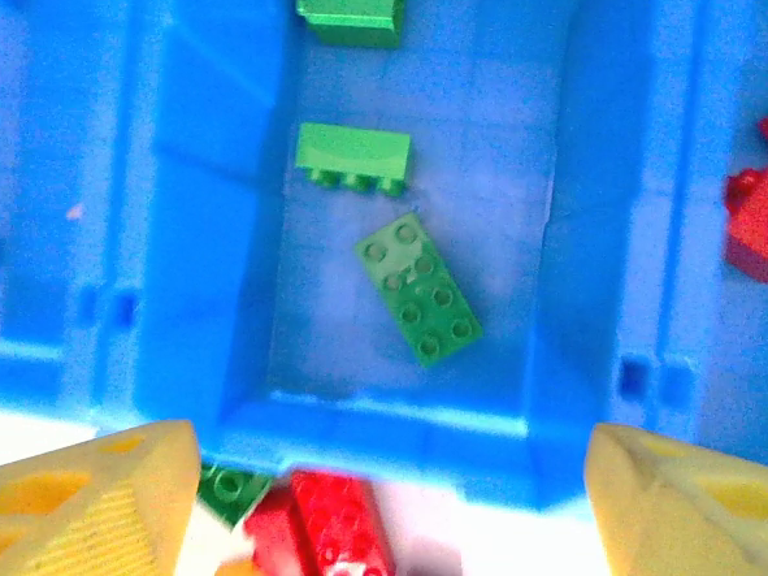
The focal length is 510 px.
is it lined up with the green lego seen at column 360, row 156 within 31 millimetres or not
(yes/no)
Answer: Yes.
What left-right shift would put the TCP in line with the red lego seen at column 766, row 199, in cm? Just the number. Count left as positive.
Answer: -14.3
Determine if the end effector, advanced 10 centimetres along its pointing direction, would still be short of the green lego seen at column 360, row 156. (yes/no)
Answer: Yes.
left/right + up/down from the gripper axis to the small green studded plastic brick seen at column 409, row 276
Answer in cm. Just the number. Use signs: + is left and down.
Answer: [-0.8, 3.4]
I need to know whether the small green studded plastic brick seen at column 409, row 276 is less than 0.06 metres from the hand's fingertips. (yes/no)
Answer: No.
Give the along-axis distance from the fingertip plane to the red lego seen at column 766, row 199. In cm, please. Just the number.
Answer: 11.7
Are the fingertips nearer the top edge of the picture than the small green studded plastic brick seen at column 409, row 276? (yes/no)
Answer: No.
